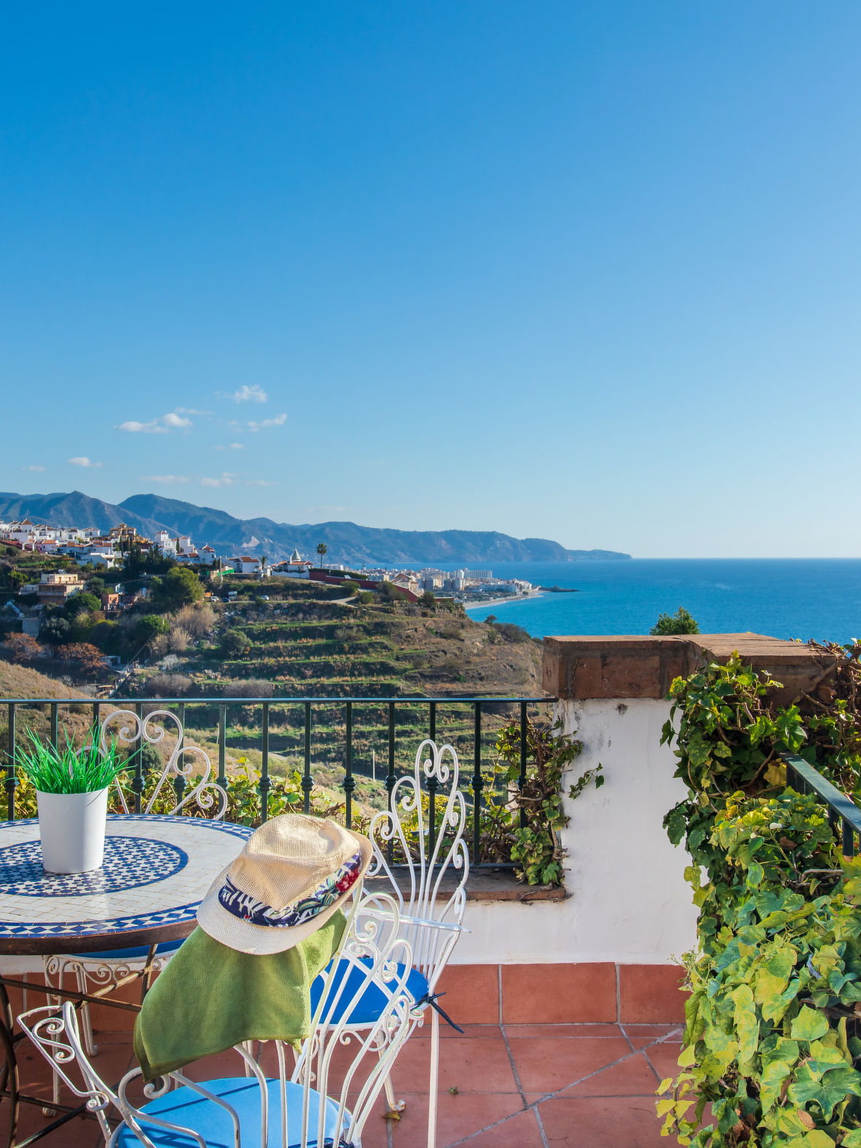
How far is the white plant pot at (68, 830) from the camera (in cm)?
187.0
